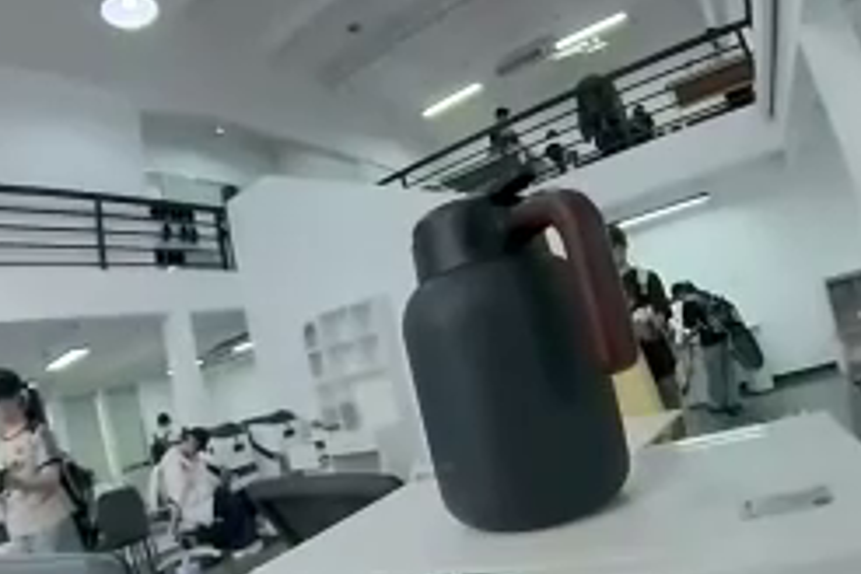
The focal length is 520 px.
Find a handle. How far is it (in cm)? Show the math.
Location: (565, 215)
Opposite edges: (536, 195), (635, 344)
Size in the image = sqrt((635 - 536)^2 + (344 - 195)^2) = 179 px
Actual size: about 10.4 cm
Distance from the camera = focal length * actual size / size in the image = 520 * 10.4 / 179 = 30.2 cm
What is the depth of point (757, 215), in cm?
500.0
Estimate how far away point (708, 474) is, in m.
0.34
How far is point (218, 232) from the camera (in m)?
5.51
